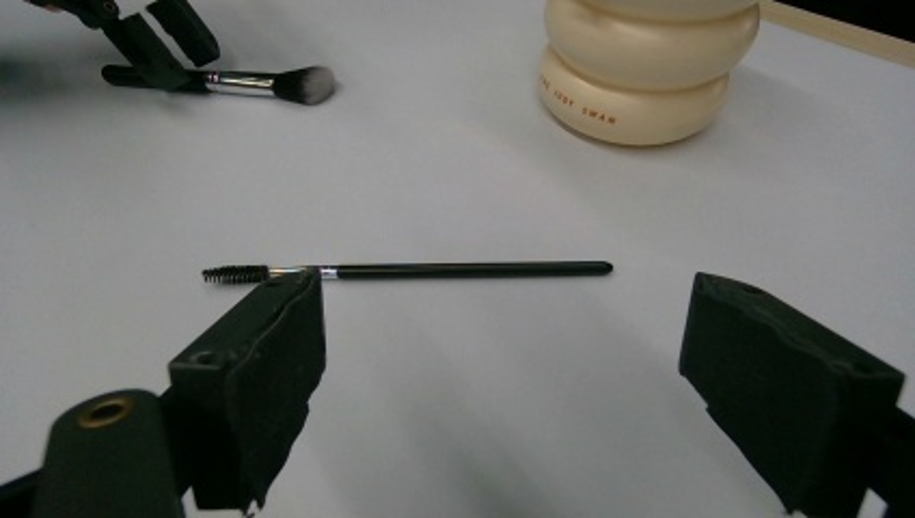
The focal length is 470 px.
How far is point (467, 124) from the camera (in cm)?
26.7
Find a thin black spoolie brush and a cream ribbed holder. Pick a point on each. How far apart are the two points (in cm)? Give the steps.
Thin black spoolie brush: pixel (229, 275), depth: about 19.6 cm
Cream ribbed holder: pixel (644, 57), depth: about 20.7 cm
Offset in the image plane: about 20.2 cm
Depth offset = 20.7 - 19.6 = 1.1 cm
Distance = sqrt(offset in the image plane^2 + depth offset^2) = sqrt(20.2^2 + 1.1^2) = 20.2 cm
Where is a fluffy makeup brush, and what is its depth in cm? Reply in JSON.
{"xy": [303, 85], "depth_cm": 27.6}
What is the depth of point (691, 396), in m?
0.160
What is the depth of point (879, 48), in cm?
35.6
